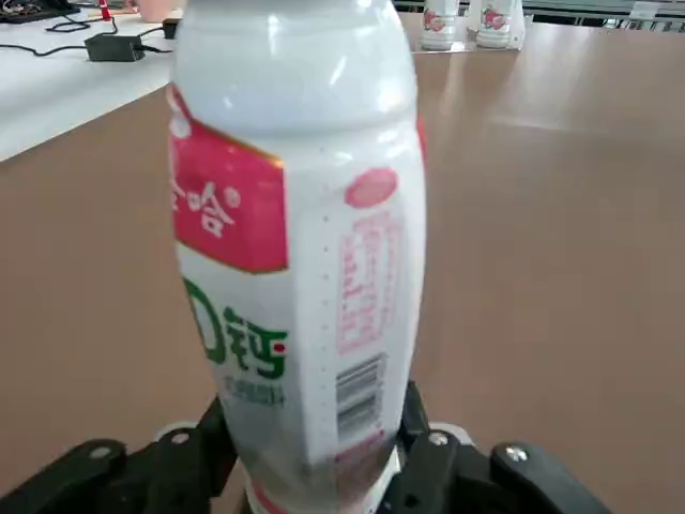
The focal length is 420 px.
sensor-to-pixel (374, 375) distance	0.099 meters
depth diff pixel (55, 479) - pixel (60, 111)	-0.425 meters
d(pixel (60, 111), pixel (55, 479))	0.569 meters
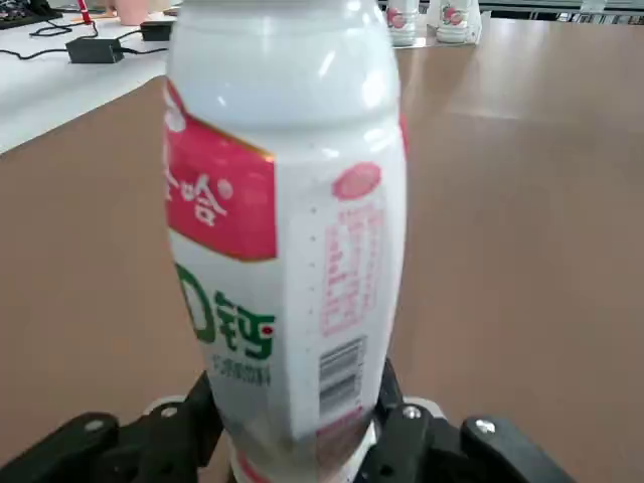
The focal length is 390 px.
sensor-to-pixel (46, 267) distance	0.273 meters
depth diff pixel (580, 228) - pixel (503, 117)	-0.186 meters
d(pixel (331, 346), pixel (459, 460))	0.043 meters
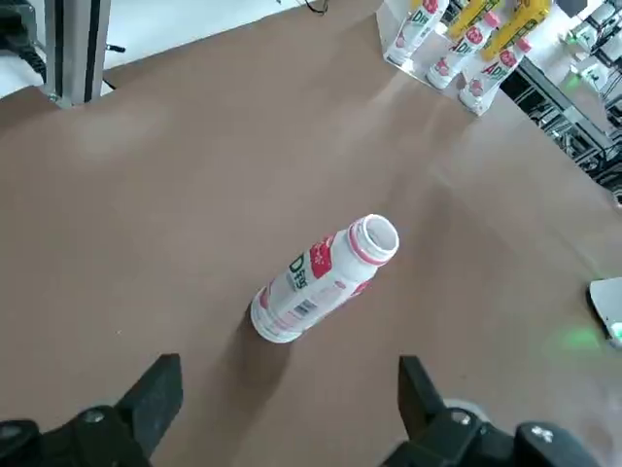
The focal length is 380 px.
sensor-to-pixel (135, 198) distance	0.418 meters
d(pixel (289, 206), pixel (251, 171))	0.072 meters
